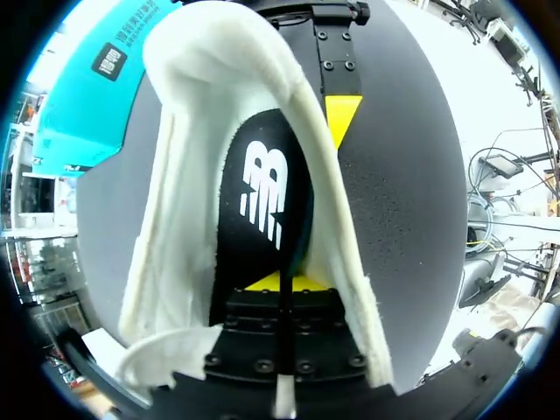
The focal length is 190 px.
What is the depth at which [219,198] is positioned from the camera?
5.30 inches

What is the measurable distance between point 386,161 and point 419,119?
0.204ft

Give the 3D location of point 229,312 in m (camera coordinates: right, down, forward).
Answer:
(-0.025, 0.050, 0.073)

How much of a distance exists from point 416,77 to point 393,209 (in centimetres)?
14.9

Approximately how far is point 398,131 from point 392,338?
194mm

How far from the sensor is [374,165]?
0.13 metres

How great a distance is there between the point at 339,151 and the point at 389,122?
56 millimetres

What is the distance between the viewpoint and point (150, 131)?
16.6 centimetres

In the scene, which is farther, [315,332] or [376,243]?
[376,243]

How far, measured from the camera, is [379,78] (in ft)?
0.41

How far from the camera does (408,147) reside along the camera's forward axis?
124mm

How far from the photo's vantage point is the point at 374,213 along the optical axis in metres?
0.13

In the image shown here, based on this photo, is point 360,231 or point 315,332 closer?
point 315,332

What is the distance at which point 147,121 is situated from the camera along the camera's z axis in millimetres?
168

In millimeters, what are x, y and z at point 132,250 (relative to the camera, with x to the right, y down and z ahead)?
(-192, 57, 171)

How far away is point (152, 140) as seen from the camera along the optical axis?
6.48 inches

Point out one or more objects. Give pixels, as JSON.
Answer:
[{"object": "smooth black insole", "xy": [263, 200]}]
